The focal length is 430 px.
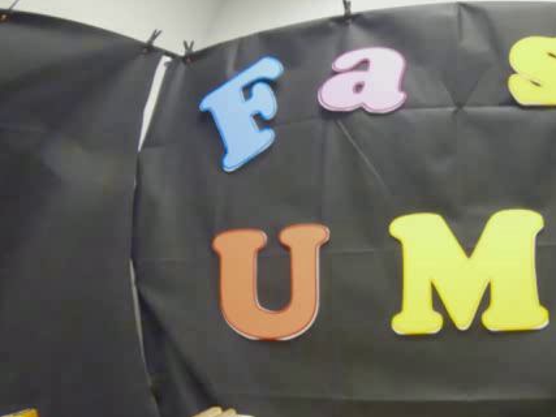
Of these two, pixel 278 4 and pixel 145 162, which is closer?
pixel 145 162

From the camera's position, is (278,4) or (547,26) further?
(278,4)

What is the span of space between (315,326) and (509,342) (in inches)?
18.00

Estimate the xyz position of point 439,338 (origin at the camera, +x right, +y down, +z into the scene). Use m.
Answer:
(0.350, 0.326, 0.833)

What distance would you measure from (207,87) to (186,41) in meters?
0.333

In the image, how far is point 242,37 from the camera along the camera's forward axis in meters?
1.247

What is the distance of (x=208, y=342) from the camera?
1.045 meters

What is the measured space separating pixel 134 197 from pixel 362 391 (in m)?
0.817

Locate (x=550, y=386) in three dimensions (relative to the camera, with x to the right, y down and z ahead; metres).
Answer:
(0.560, 0.431, 0.675)

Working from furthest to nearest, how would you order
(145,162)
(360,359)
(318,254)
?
(145,162)
(318,254)
(360,359)

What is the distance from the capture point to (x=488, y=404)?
72.9cm

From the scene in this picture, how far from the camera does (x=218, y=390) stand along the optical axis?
3.315 feet

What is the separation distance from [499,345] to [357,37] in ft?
3.413

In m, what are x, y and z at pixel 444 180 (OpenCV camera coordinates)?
(0.391, -0.082, 0.948)

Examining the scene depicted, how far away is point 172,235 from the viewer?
1075 millimetres

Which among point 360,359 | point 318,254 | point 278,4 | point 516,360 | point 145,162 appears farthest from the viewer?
point 278,4

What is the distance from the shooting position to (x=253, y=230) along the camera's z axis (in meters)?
1.078

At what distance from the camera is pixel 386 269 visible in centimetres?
93.8

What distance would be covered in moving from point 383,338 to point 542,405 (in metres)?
0.408

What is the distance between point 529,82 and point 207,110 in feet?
2.875

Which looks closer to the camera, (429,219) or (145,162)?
(429,219)

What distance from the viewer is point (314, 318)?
0.967 meters

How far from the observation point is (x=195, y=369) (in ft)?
3.399
